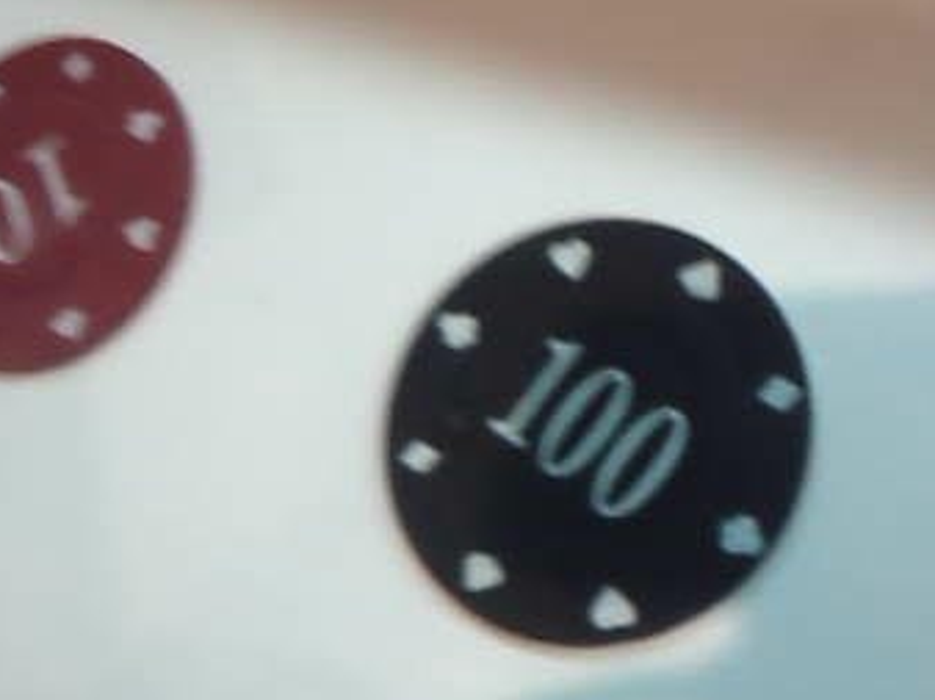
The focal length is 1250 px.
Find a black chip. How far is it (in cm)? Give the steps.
Position in the image: (601, 419)
Opposite edges: (388, 431), (809, 431)
Size in the image = 809 - 388 = 421 px
True size ≈ 3.8 cm
Distance from the camera = focal length · true size / size in the image = 1250 · 3.8 / 421 = 11.3 cm
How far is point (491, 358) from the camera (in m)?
0.117
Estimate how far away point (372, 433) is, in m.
0.120
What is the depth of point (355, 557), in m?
0.118
